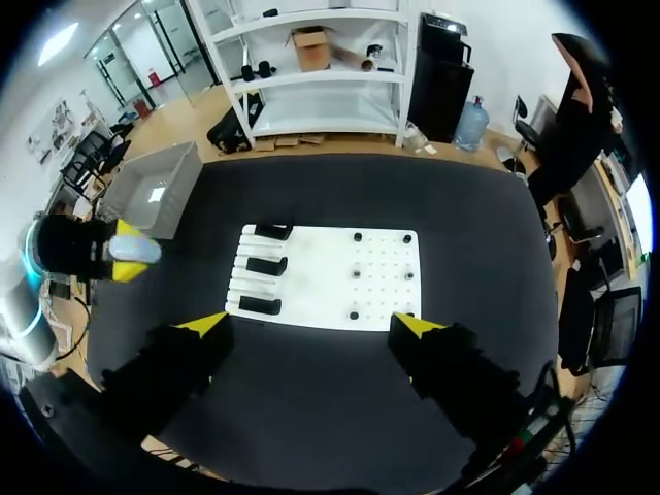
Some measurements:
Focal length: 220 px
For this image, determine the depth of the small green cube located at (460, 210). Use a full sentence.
I don't see a small green cube.
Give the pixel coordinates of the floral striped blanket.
I can't find the floral striped blanket in this picture.
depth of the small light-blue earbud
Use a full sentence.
The camera can't see the small light-blue earbud from here.
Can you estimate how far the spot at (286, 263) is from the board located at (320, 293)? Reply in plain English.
Straight-line distance, the board located at (320, 293) to the spot at (286, 263): 6.7 centimeters.
